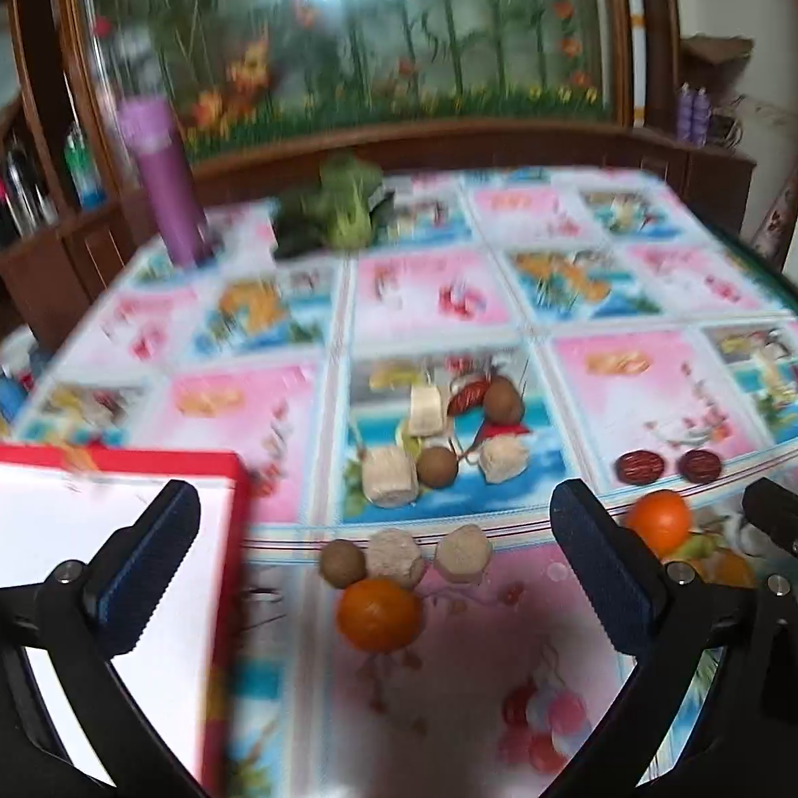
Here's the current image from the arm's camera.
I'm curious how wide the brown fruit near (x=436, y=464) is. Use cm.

2.1 centimeters.

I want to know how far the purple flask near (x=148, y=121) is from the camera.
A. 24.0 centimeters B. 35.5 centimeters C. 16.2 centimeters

B

